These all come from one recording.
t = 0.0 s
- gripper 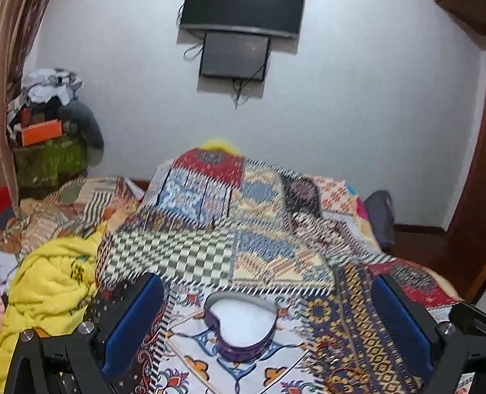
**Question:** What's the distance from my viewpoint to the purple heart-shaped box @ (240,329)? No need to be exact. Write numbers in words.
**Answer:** One foot.

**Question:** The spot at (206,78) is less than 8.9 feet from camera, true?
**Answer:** Yes.

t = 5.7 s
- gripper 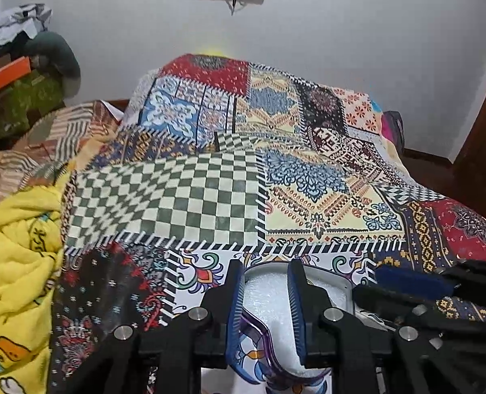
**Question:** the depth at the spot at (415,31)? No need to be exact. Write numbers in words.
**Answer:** Three feet.

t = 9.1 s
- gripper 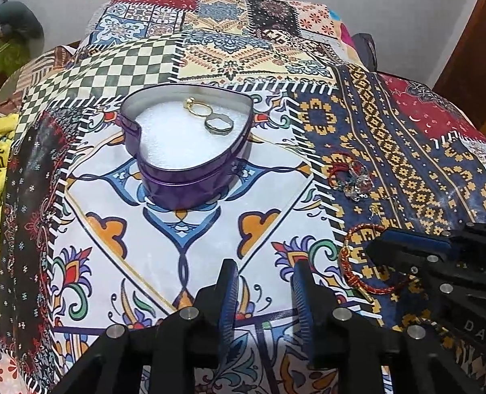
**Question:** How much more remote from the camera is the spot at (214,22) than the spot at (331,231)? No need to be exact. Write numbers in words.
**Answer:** One foot.

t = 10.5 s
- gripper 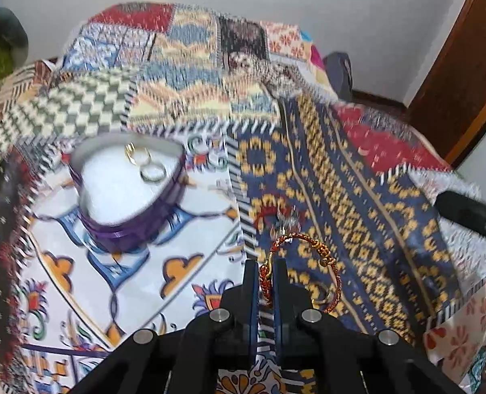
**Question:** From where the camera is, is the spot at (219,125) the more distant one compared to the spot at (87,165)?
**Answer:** Yes.

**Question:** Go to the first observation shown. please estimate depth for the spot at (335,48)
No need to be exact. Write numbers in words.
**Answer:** Four feet.

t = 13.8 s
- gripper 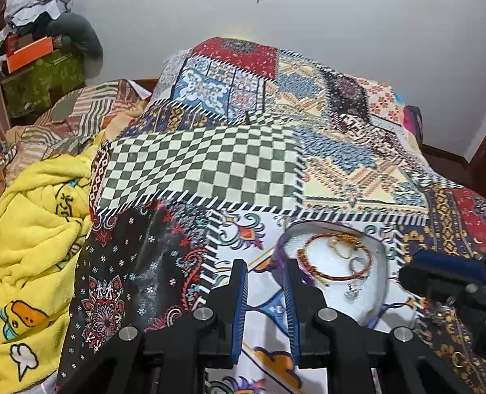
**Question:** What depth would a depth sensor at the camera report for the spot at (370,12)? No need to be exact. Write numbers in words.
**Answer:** Three feet.

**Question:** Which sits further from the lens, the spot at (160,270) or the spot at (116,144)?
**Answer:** The spot at (116,144).

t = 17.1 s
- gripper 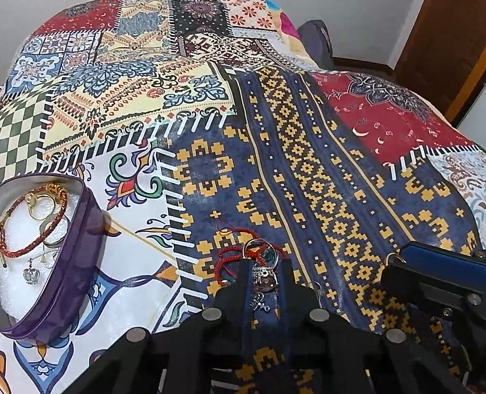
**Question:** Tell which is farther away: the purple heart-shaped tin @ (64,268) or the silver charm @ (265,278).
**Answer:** The silver charm.

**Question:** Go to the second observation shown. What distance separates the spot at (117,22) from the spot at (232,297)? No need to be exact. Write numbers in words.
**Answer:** Five feet.

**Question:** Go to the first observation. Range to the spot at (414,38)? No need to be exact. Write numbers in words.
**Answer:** Four feet.

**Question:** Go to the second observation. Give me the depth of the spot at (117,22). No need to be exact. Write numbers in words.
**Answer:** Three feet.

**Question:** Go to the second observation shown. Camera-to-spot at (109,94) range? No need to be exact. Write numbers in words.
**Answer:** Four feet.

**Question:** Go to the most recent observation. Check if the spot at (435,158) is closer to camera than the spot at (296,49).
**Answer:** Yes.

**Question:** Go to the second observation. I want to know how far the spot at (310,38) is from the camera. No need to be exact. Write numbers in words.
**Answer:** Four feet.

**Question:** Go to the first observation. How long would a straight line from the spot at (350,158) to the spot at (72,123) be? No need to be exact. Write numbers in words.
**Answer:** Six feet.

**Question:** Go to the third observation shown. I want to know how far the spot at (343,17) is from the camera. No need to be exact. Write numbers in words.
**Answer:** Four feet.

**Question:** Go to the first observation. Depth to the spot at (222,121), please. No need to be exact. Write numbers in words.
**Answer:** Five feet.

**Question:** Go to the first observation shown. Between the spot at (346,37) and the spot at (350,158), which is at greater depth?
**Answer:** The spot at (350,158).

